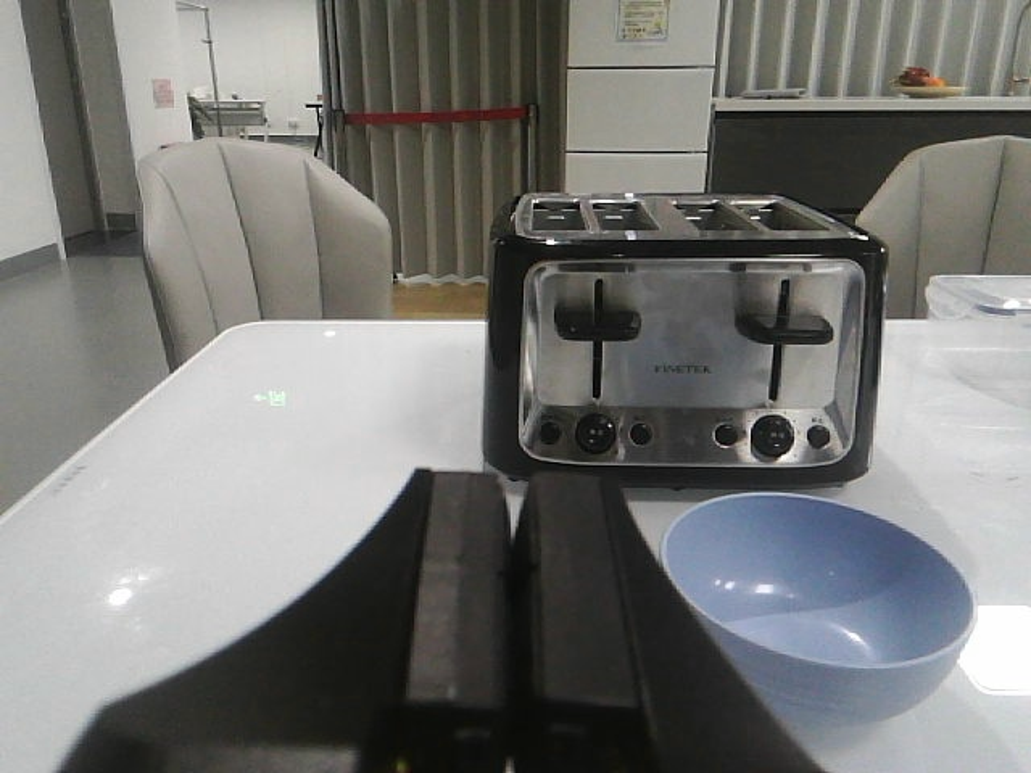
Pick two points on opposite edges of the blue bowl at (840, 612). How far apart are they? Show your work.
Actual size ≈ 13.1 cm
Opposite edges: (739, 494), (917, 702)
Size in the image = √((917 - 739)² + (702 - 494)²) = 274 px
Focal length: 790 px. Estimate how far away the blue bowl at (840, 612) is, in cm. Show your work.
Distance from the camera = focal length · actual size / size in the image = 790 · 13.1 / 274 = 37.8 cm
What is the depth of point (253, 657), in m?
0.071
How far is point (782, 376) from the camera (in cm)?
51.0
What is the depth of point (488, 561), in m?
0.092
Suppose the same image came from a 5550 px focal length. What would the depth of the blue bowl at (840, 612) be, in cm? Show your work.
Distance from the camera = focal length · actual size / size in the image = 5550 · 13.1 / 274 = 265.3 cm
